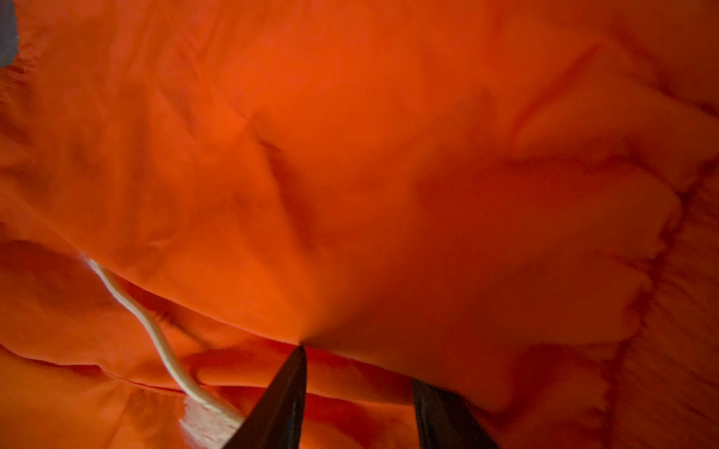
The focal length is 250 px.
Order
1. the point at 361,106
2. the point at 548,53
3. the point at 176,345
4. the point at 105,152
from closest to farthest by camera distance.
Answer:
1. the point at 548,53
2. the point at 361,106
3. the point at 176,345
4. the point at 105,152

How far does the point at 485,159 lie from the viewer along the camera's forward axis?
0.310 feet

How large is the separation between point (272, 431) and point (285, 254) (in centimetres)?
6.3

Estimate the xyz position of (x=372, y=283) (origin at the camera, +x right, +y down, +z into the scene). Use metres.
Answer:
(0.007, 0.025, 0.103)

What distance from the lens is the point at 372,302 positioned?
102 mm

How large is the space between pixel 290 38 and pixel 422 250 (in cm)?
10.9

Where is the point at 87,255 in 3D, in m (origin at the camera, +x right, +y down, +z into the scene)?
(-0.156, 0.021, 0.146)

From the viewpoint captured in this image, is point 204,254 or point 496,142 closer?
point 496,142

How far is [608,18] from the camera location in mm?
78

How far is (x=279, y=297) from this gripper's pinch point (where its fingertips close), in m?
0.041

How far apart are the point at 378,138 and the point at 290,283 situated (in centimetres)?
7.0

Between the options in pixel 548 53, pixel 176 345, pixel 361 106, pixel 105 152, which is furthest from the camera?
pixel 105 152

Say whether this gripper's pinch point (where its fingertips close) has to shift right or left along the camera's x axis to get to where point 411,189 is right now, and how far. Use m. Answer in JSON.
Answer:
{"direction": "right", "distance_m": 0.024}

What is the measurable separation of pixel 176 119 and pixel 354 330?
5.66 inches

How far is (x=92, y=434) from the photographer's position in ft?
0.503

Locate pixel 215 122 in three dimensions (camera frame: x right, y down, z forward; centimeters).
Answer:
(-7.3, -4.7, 13.2)

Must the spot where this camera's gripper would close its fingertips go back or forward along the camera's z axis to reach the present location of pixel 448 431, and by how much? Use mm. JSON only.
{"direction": "back", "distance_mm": 32}

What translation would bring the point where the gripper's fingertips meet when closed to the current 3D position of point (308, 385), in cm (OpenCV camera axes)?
(-1.9, 1.5, 1.0)

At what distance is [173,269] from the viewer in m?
0.130

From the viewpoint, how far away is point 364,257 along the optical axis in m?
0.105

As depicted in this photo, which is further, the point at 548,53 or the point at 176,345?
the point at 176,345

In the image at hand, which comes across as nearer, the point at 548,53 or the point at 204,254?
the point at 548,53

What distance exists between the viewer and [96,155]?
0.165 m

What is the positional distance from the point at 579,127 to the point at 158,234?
194 mm

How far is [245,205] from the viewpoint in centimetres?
12.3

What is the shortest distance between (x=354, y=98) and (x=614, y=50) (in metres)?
0.088

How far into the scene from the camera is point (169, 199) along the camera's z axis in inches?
5.50
